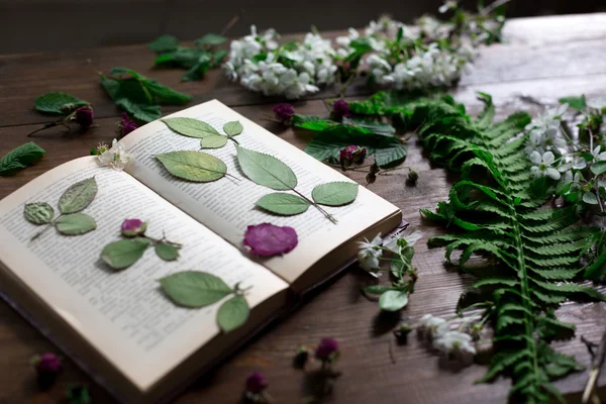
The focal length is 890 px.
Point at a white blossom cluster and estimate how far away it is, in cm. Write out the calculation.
Position in the image: (281, 64)
Edges: (225, 63), (335, 67)
Apparent span = √((335 − 225)² + (67 − 63)²) = 110 px
Actual span ≈ 10.7 cm
Depth = focal length × actual span / apparent span = 890 × 10.7 / 110 = 86.6 cm
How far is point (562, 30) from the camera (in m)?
1.024
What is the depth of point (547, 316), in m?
0.637
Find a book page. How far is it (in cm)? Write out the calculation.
Position in the image: (244, 193)
Edges: (123, 138), (360, 231)
Apparent span = √((360 − 123)² + (231 − 138)²) = 255 px
Actual span ≈ 19.5 cm
Depth = focal length × actual span / apparent span = 890 × 19.5 / 255 = 68.1 cm
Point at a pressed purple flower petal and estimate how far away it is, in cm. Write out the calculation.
Position in the image: (270, 239)
Edges: (244, 239), (298, 239)
Apparent span = 298 − 244 = 54 px
Actual span ≈ 3.9 cm
Depth = focal length × actual span / apparent span = 890 × 3.9 / 54 = 64.3 cm
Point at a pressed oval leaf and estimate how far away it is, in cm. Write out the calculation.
Position in the image: (194, 288)
Edges: (161, 285), (231, 291)
Apparent span = √((231 − 161)² + (291 − 285)²) = 70 px
Actual span ≈ 4.8 cm
Depth = focal length × actual span / apparent span = 890 × 4.8 / 70 = 61.0 cm
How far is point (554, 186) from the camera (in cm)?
74.5
